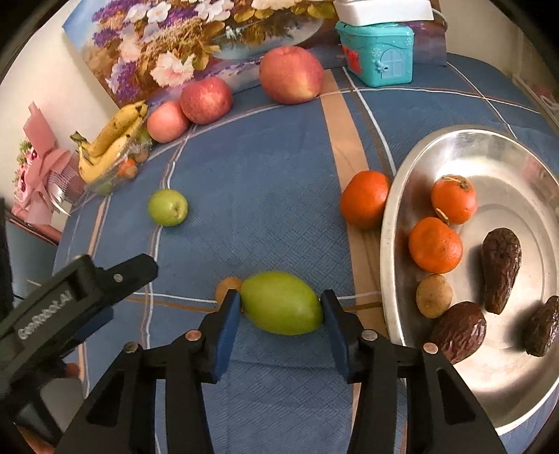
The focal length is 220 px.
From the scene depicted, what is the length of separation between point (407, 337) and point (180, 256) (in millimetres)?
190

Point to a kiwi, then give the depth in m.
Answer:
(434, 295), 0.094 m

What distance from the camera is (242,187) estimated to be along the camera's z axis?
0.187m

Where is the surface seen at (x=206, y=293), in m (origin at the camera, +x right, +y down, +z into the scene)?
(-0.059, 0.044, 0.163)

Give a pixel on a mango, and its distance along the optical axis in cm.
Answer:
[281,303], 10.5 cm

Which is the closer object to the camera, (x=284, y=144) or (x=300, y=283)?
(x=300, y=283)

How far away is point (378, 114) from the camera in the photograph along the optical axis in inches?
6.44

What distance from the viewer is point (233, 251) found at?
0.550ft

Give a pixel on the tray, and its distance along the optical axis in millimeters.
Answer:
[391, 224], 104 millimeters

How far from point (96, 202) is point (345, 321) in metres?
0.518

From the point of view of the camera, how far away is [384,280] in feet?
0.314

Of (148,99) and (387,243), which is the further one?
(148,99)

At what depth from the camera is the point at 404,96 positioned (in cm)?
16.6

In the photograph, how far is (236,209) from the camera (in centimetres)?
18.1

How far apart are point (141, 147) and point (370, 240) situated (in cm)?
34.5

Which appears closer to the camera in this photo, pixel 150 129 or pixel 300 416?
pixel 300 416

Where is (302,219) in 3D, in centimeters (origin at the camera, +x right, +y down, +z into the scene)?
(1.7, -1.5, 15.7)

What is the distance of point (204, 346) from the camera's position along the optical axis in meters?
0.071

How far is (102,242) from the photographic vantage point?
263 mm

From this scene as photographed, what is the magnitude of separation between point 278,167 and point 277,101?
0.341ft
